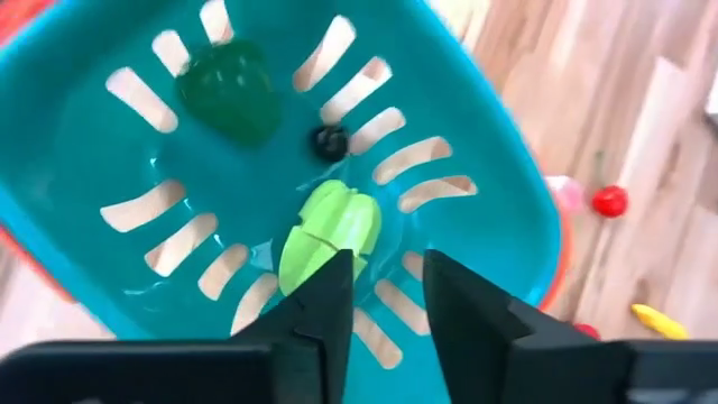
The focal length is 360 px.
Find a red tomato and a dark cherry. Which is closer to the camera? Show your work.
Red tomato: at (609, 202), depth ≈ 28.7 cm
Dark cherry: at (330, 136), depth ≈ 22.7 cm
Comparison: 22.7 < 28.7
Closer: dark cherry
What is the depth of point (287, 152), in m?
0.230
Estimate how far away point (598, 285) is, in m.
0.309
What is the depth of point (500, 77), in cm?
27.6
